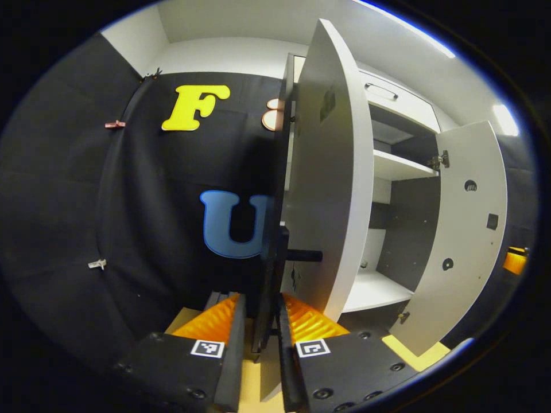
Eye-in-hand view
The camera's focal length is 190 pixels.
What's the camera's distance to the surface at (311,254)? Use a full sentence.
The distance from the camera to the surface at (311,254) is 5.0 inches.
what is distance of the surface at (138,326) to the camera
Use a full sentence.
The picture puts the surface at (138,326) at a depth of 22.8 inches.
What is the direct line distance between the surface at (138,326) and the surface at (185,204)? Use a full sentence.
The Euclidean distance from the surface at (138,326) to the surface at (185,204) measures 33.9 inches.
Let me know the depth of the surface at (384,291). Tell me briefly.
The depth of the surface at (384,291) is 18.7 inches.
